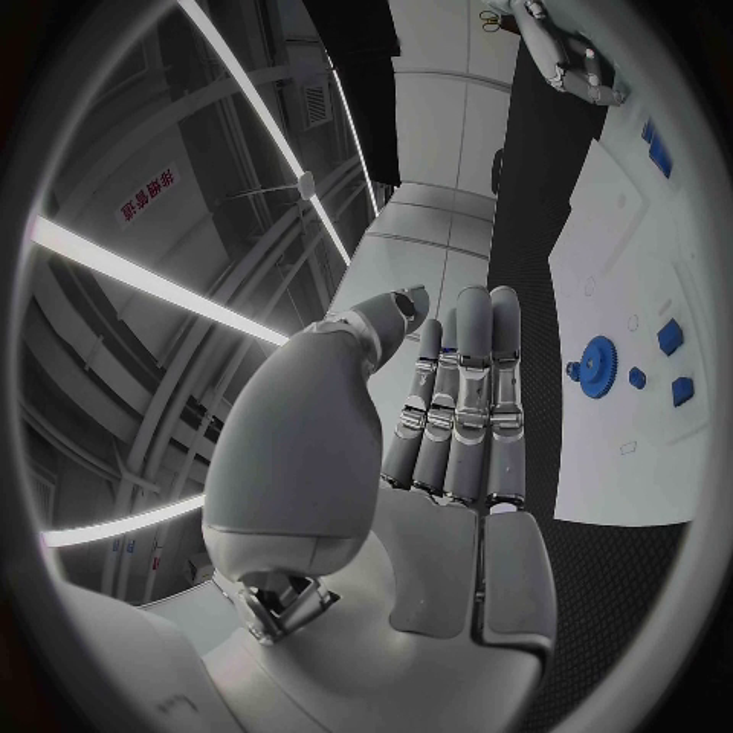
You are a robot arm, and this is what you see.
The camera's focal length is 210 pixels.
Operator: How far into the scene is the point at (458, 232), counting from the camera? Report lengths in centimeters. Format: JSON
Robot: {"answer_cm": 191.7}
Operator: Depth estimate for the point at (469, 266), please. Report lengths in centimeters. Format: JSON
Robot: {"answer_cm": 172.3}
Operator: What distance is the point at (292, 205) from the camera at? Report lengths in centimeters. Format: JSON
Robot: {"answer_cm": 236.3}
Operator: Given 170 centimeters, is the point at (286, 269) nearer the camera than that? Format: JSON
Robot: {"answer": false}
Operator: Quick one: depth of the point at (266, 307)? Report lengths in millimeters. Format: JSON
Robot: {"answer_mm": 2089}
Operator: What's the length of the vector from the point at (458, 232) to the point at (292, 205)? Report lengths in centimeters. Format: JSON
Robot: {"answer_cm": 212.6}
